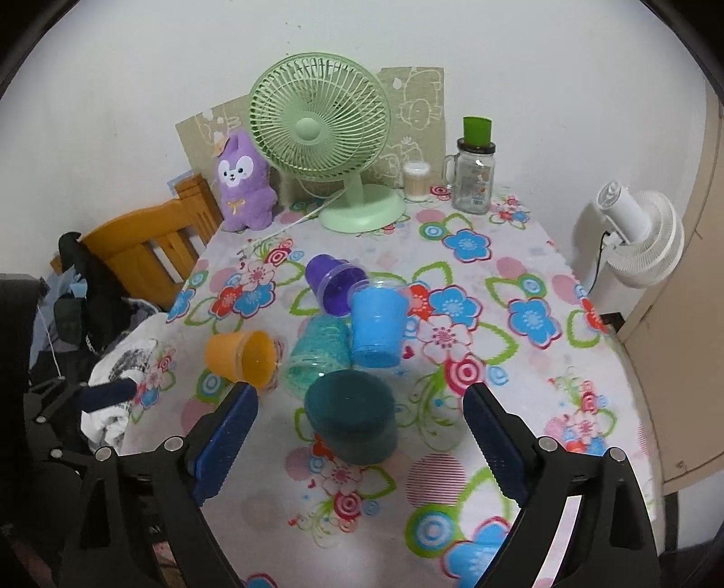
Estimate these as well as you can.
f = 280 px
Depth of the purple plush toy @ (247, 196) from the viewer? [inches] 20.1 in
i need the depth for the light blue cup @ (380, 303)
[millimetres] 295 mm
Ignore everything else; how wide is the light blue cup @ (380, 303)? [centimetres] 5.9 cm
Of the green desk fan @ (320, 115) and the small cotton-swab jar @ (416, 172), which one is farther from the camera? the small cotton-swab jar
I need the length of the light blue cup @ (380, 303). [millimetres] 95 mm
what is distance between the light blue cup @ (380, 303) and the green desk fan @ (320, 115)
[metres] 0.259 m
